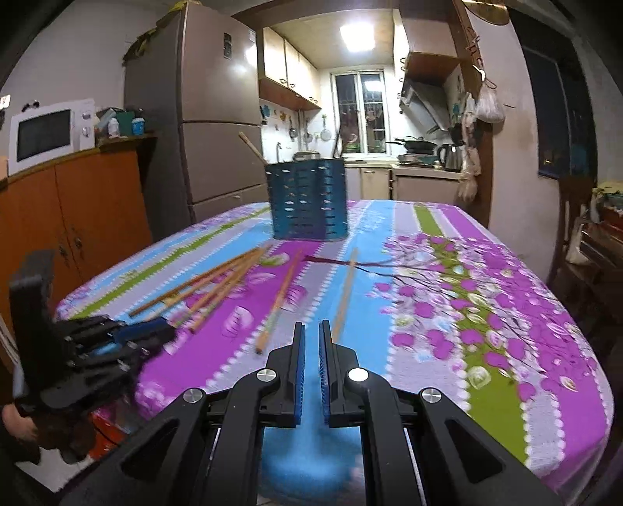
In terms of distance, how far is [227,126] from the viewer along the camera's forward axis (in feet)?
3.093

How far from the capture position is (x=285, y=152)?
9.242ft

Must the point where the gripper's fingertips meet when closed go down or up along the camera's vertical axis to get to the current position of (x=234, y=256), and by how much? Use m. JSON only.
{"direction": "up", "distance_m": 0.051}

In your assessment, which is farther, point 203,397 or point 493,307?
point 493,307

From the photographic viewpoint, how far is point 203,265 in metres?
0.358

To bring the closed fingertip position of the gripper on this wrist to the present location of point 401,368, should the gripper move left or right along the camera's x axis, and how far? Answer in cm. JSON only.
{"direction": "right", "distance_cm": 6.3}

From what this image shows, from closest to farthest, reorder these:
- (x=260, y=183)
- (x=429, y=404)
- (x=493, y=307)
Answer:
(x=429, y=404)
(x=493, y=307)
(x=260, y=183)

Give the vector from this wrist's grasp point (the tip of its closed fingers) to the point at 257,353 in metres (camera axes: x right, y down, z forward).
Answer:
(-0.043, 0.033, 0.049)

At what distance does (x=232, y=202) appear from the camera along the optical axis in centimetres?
106.0

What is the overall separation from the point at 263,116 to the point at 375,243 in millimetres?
2556

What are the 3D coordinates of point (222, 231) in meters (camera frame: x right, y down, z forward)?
(-0.210, -0.082, 0.542)

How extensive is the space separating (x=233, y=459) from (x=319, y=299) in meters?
0.205

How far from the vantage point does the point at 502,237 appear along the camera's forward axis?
1.090 m

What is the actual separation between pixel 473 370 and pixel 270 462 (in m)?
0.146

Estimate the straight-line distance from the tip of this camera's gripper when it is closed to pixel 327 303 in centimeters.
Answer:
10.9

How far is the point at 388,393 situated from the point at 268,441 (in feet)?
0.282

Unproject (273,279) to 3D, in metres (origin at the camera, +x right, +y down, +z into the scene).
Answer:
(-0.045, 0.017, 0.296)

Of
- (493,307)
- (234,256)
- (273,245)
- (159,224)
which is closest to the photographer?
(493,307)

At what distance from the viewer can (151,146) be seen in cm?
83.7

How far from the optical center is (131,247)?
817 mm

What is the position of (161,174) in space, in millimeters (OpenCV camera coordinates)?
(-668, -408, 872)

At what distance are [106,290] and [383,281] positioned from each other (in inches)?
17.24

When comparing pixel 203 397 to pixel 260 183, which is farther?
pixel 260 183

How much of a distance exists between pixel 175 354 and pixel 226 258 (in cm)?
21.9

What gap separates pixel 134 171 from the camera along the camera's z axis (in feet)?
2.538

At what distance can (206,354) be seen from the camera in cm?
17.8
